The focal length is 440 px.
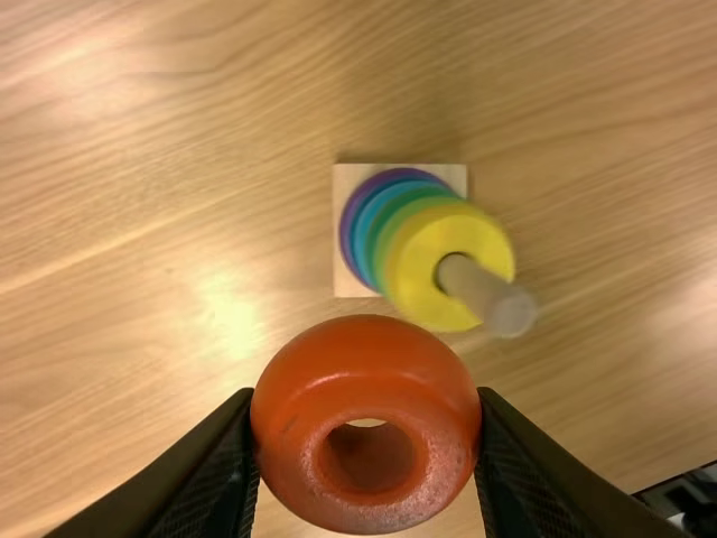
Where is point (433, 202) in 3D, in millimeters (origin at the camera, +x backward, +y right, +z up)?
(-178, 29, 26)

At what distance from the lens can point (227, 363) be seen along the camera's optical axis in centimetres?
30.6

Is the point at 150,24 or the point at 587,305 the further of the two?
the point at 587,305

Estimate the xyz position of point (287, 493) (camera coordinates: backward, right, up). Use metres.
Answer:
(-0.076, -0.013, -0.039)

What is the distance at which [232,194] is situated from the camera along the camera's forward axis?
281 millimetres

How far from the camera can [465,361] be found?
323 mm

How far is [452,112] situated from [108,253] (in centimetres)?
24.1

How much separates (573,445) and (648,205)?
0.635ft

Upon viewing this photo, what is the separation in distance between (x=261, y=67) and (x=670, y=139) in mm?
279

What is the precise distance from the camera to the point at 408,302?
162 mm

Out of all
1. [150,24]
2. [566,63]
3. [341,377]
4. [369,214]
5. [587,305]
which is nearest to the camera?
[341,377]

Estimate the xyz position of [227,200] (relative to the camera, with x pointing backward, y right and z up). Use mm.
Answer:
(-282, -86, 43)

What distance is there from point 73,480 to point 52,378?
81mm

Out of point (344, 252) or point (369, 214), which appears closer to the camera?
point (369, 214)

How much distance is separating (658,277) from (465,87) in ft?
0.66

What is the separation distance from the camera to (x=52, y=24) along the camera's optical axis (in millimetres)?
251

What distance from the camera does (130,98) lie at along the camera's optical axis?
0.26 m

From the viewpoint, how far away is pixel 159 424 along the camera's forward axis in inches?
12.24

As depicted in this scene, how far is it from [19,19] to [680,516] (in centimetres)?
59.8

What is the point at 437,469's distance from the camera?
0.07 metres

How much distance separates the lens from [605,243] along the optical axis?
0.31 m

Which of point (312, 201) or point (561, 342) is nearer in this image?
point (312, 201)

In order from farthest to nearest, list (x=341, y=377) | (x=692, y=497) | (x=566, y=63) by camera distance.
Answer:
(x=692, y=497) → (x=566, y=63) → (x=341, y=377)
